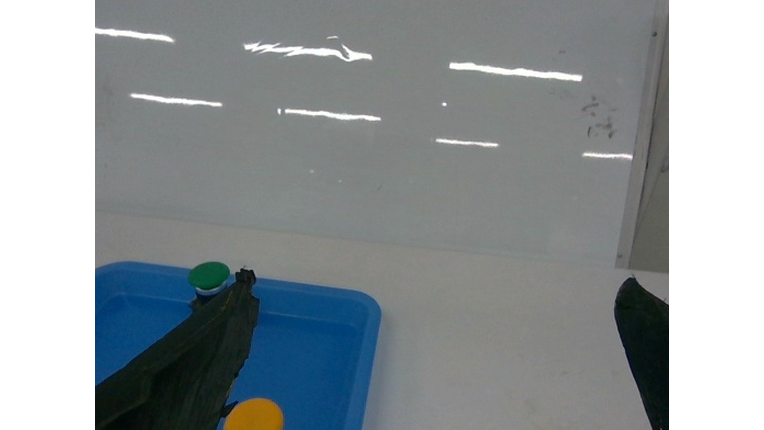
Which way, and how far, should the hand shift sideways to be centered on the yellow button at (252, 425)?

left by 4.1 inches

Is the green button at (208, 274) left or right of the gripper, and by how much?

left by 7.5 inches

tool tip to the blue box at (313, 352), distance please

roughly 14.7 inches

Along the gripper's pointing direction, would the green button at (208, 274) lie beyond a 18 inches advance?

no

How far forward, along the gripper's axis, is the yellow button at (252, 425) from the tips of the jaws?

roughly 3.8 inches

